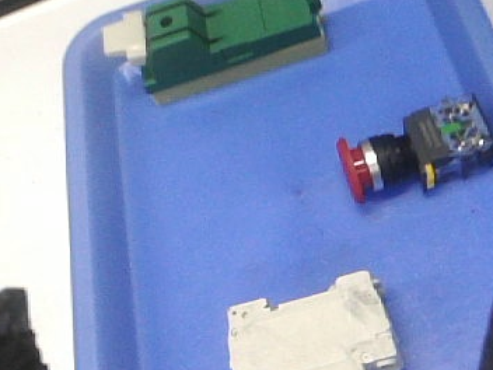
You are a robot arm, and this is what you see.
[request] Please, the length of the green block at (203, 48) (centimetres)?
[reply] I'd put the green block at (203, 48) at 11.0 cm.
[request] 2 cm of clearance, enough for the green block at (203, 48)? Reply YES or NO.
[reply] NO
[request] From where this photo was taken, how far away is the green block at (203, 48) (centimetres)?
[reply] Roughly 41.3 cm.
